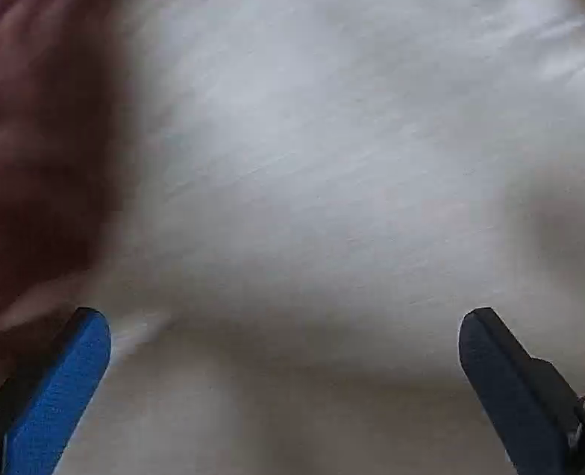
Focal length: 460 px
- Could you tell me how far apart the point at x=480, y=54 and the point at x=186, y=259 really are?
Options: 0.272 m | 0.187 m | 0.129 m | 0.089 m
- 0.187 m
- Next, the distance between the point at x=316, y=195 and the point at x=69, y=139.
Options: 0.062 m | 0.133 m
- 0.133 m
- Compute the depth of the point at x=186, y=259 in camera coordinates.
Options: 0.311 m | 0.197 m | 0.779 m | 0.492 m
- 0.197 m
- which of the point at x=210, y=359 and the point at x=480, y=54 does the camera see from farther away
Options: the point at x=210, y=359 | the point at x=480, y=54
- the point at x=480, y=54
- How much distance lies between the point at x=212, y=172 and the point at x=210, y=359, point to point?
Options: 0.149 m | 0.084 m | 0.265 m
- 0.084 m
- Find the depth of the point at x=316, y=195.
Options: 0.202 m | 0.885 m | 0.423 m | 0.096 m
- 0.202 m
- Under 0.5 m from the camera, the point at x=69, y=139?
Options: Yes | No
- Yes
